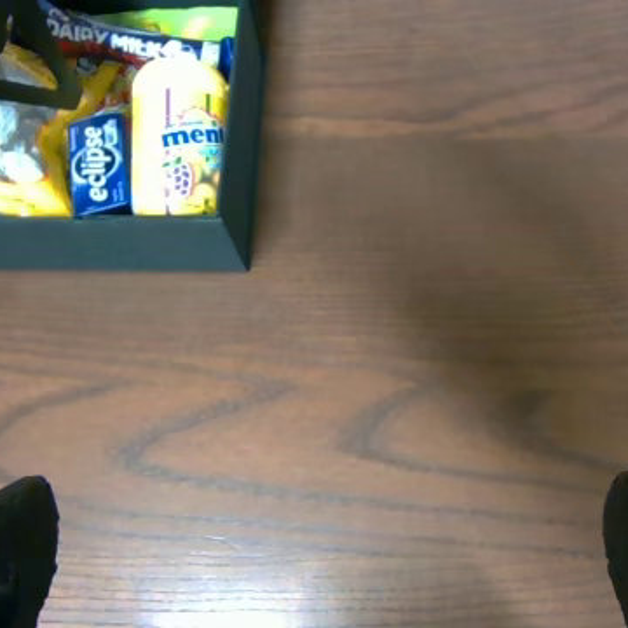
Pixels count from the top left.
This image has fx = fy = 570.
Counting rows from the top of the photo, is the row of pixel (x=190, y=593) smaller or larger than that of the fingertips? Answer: The row number is larger for pixel (x=190, y=593).
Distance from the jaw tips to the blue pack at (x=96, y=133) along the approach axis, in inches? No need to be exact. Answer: Something like 12 in.
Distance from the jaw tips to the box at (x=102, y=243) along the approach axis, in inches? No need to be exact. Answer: Something like 10 in.
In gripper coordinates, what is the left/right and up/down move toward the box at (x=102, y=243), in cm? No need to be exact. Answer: Move 14 cm left and 3 cm down.
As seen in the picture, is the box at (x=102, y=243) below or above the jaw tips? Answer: In the picture, the box at (x=102, y=243) is above the jaw tips.
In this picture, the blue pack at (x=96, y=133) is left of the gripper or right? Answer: Left!
